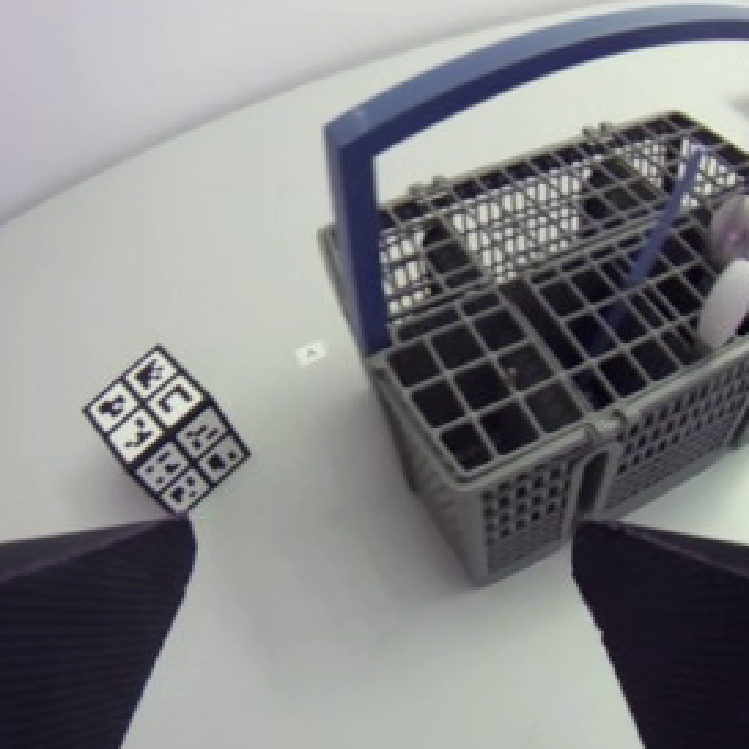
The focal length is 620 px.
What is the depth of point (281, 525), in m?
0.327
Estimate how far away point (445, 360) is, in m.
0.225
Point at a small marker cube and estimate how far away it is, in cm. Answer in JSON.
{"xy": [155, 418], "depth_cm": 30.8}
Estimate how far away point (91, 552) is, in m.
0.073
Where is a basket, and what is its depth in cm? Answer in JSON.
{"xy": [558, 396], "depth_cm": 20.8}
